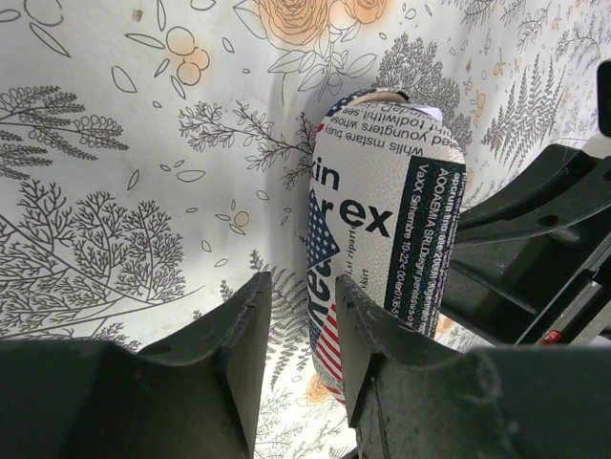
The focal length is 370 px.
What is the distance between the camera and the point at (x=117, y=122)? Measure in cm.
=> Approx. 11.7 cm
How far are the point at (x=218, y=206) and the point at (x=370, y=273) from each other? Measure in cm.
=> Approx. 6.9 cm
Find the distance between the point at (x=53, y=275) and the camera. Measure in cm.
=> Approx. 12.1 cm
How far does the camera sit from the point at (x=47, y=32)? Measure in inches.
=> Approx. 3.8 in
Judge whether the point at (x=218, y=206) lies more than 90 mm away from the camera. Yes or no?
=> Yes
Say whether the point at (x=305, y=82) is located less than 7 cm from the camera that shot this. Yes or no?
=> No
